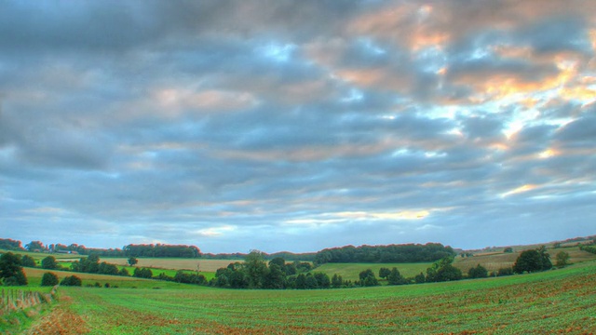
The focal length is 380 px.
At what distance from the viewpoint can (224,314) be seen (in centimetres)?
3769

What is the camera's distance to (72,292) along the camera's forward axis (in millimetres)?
76188

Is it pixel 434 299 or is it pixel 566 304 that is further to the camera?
pixel 434 299

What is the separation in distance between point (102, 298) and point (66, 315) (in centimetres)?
3212

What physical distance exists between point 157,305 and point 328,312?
2647 centimetres

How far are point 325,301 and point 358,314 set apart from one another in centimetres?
1921

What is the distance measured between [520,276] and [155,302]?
6110 cm

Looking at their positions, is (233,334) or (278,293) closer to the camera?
(233,334)

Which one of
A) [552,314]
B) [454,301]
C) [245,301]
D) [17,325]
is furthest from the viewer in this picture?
[245,301]

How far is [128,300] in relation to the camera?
61.8m

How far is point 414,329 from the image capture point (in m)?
21.8

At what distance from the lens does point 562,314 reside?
67.9ft

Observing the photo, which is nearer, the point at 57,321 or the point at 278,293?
the point at 57,321

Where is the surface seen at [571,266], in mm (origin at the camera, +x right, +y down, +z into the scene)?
(53676, 19477, 75375)

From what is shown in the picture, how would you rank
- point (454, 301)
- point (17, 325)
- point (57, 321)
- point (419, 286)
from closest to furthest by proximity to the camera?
point (17, 325) → point (57, 321) → point (454, 301) → point (419, 286)

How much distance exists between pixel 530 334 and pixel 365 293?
47944 millimetres

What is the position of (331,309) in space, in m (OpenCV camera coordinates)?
(3.32, 14.25, 38.50)

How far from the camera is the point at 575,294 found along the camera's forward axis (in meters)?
29.3

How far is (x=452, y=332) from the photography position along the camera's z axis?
64.1 ft

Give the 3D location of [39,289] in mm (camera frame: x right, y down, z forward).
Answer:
(-50329, 23850, 74750)

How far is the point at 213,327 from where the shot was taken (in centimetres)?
2736

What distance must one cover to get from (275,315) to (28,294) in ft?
114

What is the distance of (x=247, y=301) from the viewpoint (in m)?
56.8
